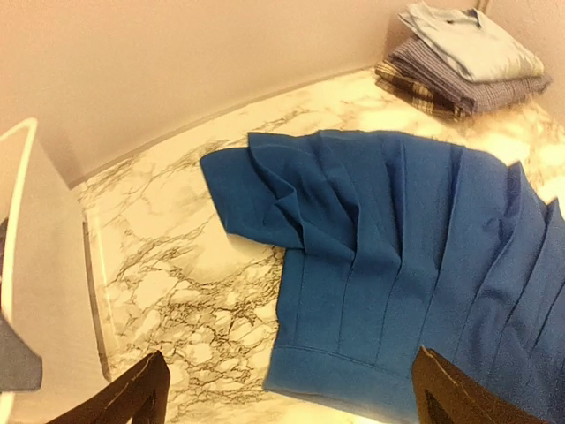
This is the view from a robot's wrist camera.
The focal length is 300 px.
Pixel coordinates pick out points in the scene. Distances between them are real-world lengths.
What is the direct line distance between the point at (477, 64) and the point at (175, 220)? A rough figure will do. 52 centimeters
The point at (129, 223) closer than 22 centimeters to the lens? no
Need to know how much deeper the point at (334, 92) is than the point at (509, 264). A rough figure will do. 22 centimeters
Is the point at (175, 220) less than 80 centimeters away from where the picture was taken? yes
